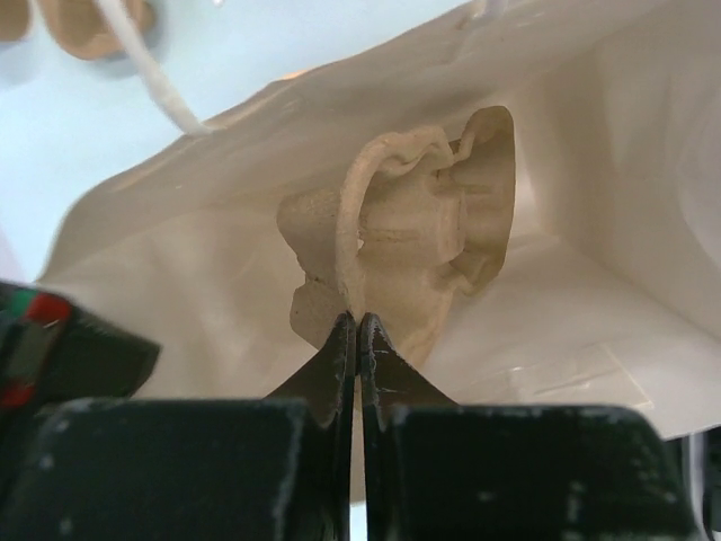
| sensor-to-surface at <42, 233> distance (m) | 0.541 |
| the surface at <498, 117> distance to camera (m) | 0.156 |
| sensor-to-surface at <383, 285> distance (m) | 0.131 |
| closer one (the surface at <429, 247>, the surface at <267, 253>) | surface at <429, 247> |
